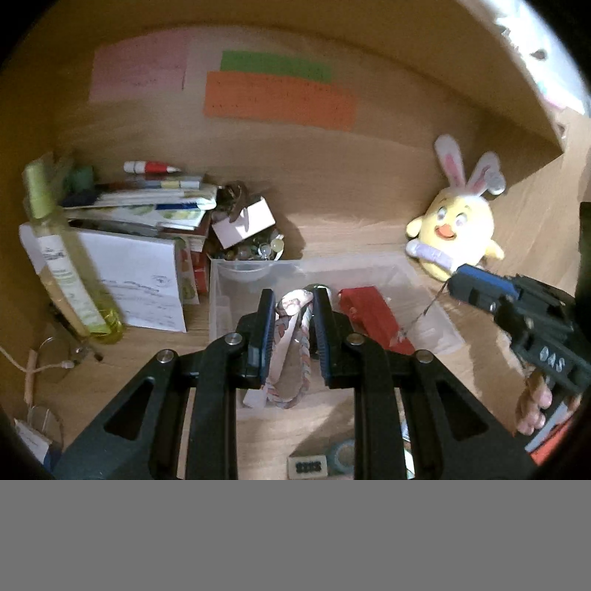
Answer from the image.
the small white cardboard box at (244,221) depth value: 10.5 in
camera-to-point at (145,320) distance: 8.7 in
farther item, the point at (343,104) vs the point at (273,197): the point at (273,197)
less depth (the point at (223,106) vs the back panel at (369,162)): the point at (223,106)
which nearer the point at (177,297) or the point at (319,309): the point at (319,309)
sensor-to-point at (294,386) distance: 8.1 in
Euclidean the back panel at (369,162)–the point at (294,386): 13.2 in
